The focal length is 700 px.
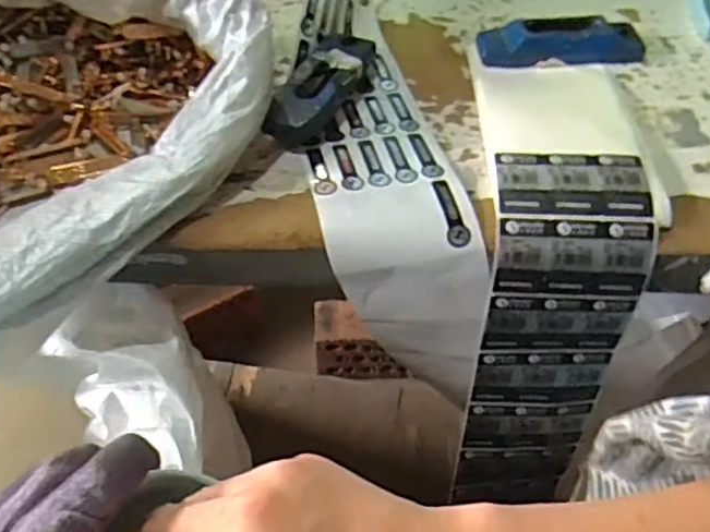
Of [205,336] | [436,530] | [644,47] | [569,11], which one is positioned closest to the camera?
[436,530]

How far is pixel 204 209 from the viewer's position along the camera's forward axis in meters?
0.470

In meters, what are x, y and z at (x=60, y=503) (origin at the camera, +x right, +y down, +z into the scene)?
(-0.087, 0.070, 0.206)

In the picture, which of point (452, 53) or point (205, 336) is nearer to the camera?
point (452, 53)

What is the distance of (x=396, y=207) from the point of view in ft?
1.546

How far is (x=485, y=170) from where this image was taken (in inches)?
19.63

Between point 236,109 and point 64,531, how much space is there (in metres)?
0.326

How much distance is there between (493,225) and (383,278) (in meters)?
0.081

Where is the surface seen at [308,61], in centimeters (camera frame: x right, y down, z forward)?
(-3.7, -16.3, 55.8)

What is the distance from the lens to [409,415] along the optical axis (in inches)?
41.17

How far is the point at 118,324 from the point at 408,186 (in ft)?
0.749

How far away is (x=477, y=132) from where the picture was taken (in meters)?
0.531

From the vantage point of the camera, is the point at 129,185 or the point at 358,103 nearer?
the point at 129,185

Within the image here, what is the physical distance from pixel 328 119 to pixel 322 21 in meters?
0.099

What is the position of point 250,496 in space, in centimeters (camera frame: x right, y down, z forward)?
(-3.0, 6.6, 20.1)

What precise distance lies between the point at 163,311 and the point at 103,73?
20.0 cm

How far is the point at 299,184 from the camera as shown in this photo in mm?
489

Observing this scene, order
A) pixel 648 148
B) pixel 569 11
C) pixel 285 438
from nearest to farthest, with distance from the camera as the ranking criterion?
pixel 648 148
pixel 569 11
pixel 285 438

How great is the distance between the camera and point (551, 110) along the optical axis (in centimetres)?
53.1

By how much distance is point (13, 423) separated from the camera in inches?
23.96

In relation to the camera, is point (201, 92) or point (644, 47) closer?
point (201, 92)

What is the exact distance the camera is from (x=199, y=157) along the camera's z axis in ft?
1.497

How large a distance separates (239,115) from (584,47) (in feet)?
0.992
